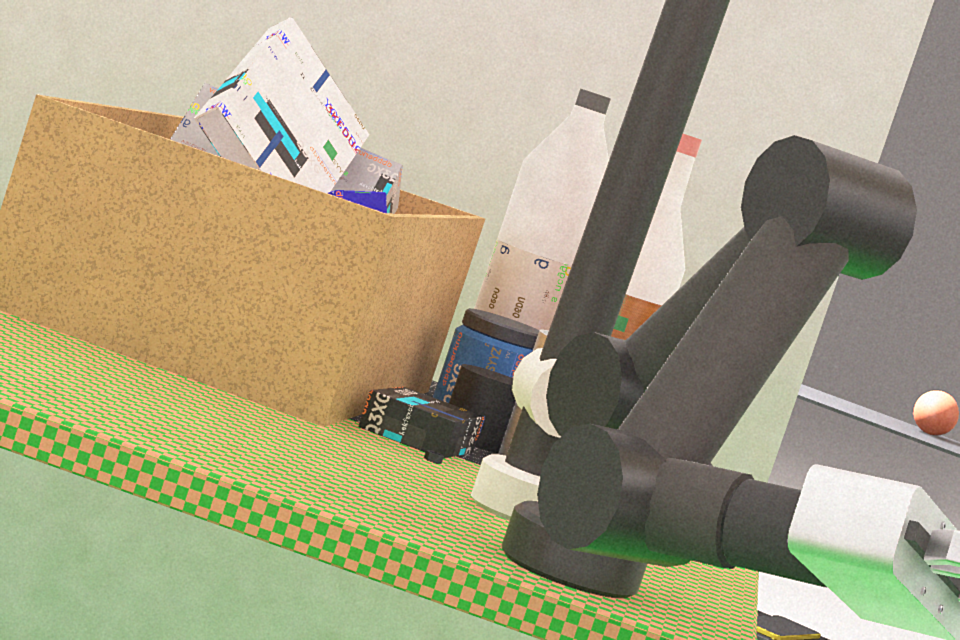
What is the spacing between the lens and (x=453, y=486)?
1773mm

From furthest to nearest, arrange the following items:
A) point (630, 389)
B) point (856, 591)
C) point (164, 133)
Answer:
point (164, 133) → point (630, 389) → point (856, 591)

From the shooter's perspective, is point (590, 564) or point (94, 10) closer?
point (590, 564)

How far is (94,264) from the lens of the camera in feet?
6.144

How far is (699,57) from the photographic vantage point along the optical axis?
5.553 feet

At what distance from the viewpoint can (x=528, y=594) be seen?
4.926 ft

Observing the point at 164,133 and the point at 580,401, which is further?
the point at 164,133

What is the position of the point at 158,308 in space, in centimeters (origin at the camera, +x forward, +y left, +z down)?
(186.5, 24.9, -0.9)

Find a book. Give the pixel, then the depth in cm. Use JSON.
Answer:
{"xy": [284, 113], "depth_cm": 201.7}

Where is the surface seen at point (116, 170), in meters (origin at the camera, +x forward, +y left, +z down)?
(1.867, 0.282, -0.116)

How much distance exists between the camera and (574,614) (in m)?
1.498

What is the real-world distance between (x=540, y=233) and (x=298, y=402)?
16.47 inches

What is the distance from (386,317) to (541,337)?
0.415 ft

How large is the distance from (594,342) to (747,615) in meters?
0.239

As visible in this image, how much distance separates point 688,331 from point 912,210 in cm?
16.2

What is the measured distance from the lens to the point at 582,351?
1.555m

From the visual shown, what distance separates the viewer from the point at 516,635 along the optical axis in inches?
102.39

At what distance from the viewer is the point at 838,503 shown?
125.5 cm
